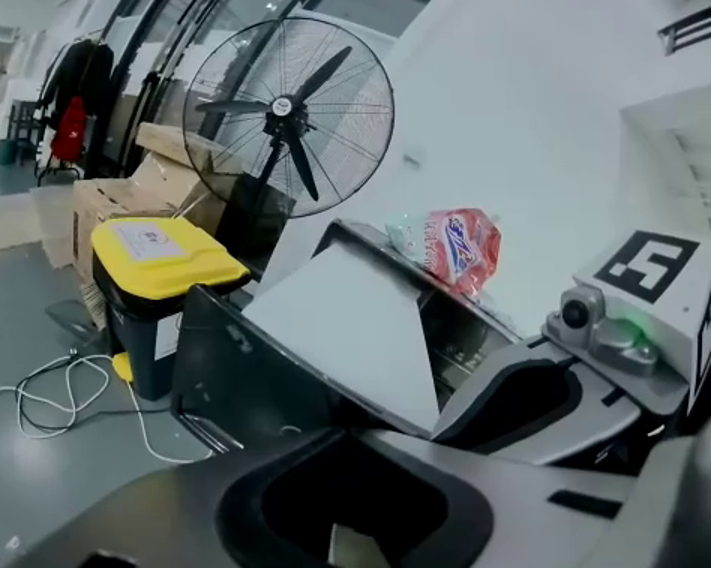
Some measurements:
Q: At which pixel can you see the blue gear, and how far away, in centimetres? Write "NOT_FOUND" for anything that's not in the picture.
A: NOT_FOUND
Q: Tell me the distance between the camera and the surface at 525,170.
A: 93.7 cm.
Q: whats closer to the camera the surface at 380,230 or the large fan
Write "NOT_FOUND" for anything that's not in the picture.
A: The large fan.
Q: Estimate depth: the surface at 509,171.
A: 95.5 cm.
